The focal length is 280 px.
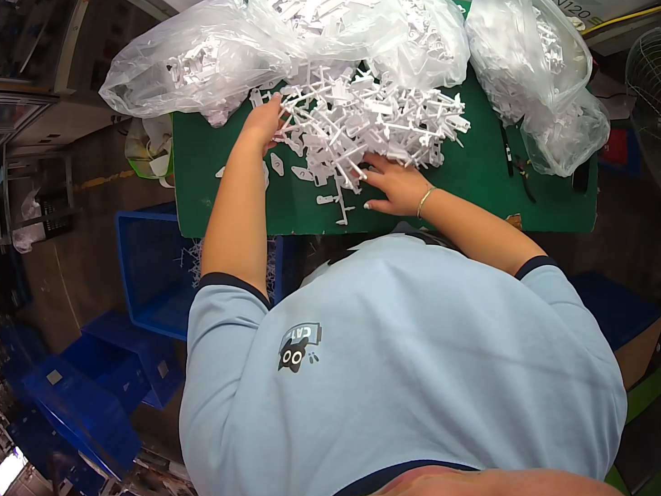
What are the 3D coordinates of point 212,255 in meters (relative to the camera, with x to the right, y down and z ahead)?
(-0.159, 0.012, 0.351)

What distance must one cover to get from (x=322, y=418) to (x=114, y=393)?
1799 mm

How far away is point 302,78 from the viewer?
468 millimetres

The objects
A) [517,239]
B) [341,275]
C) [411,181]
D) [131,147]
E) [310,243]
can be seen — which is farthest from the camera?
[310,243]

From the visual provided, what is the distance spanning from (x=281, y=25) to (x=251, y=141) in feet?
0.68

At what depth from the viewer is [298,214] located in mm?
608

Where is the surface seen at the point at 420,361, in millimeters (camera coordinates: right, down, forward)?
(70, 90, 198)

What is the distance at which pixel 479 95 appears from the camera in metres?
0.49

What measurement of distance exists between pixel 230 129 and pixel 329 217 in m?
0.31

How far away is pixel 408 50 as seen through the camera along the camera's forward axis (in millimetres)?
338

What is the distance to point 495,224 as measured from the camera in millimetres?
365

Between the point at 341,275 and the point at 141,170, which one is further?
the point at 141,170

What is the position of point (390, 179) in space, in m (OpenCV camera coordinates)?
(0.106, -0.120, 0.473)

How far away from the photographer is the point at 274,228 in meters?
0.63

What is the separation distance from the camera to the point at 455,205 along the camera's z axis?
41.1cm

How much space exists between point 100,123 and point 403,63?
5.943ft

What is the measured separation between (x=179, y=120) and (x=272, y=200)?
32.4cm

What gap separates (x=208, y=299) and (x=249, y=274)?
67 millimetres

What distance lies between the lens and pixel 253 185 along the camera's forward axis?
1.283ft

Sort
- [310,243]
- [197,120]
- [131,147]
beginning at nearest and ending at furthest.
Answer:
1. [197,120]
2. [131,147]
3. [310,243]

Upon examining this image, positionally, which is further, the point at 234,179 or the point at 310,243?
the point at 310,243

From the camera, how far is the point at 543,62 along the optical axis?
0.910 feet
